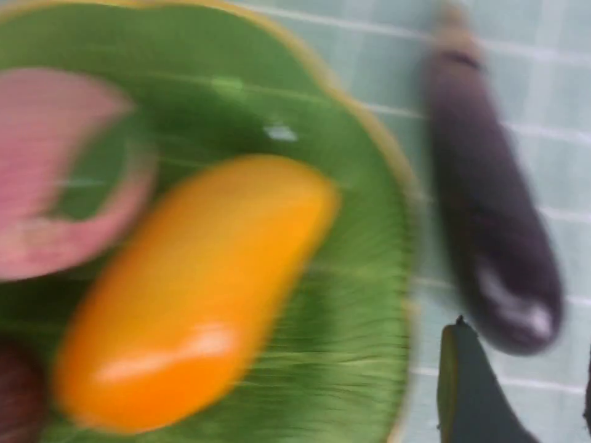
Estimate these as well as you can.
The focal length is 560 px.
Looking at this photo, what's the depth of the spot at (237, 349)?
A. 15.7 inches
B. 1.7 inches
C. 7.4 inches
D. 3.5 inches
C. 7.4 inches

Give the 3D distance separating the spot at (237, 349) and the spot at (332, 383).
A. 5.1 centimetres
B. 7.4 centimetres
B. 7.4 centimetres

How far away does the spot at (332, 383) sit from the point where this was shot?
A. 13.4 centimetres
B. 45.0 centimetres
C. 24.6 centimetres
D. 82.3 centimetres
C. 24.6 centimetres

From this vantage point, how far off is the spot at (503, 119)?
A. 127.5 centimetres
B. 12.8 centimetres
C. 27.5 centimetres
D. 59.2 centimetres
C. 27.5 centimetres

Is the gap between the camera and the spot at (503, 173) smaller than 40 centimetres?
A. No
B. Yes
B. Yes

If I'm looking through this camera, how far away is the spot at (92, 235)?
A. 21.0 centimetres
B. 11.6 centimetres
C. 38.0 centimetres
A. 21.0 centimetres

